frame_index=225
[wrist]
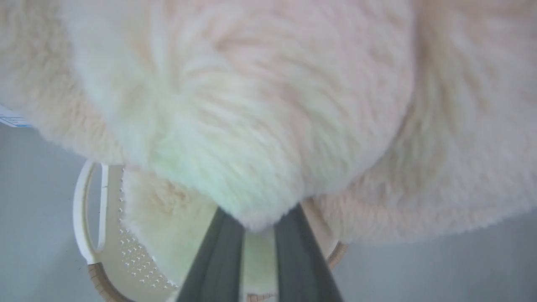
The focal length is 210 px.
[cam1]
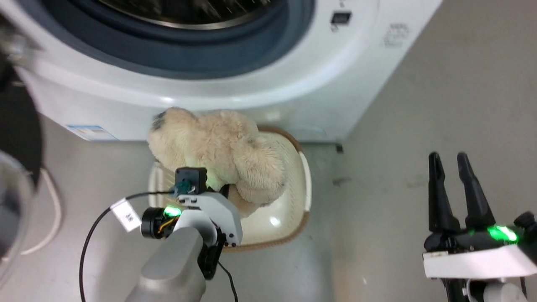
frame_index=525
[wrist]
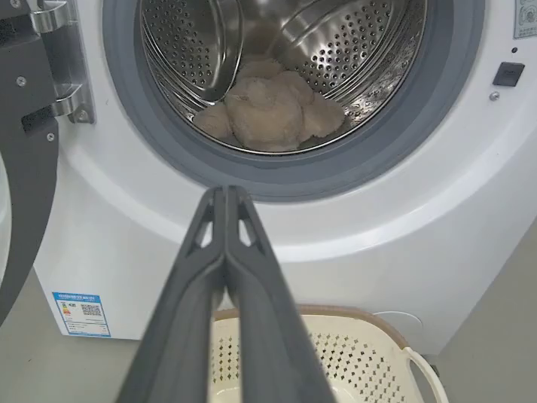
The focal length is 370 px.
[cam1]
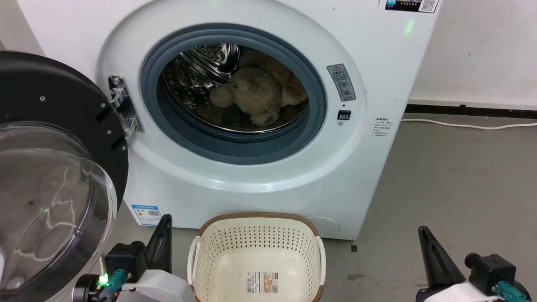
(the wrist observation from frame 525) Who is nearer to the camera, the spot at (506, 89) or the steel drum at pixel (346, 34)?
The spot at (506, 89)
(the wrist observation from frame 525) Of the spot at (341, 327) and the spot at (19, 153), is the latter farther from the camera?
No
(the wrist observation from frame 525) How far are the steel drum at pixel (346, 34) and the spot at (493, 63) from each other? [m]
0.387 m
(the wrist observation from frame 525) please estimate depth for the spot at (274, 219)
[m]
0.455 m
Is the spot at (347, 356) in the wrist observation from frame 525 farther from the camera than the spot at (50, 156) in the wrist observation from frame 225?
Yes
